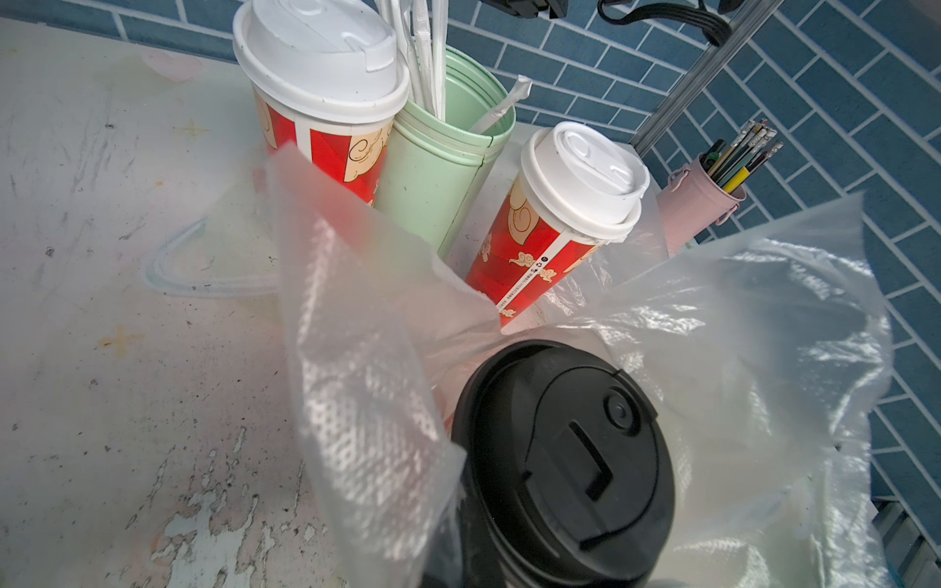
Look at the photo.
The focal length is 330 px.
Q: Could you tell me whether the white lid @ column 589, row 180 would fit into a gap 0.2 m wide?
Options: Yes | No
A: Yes
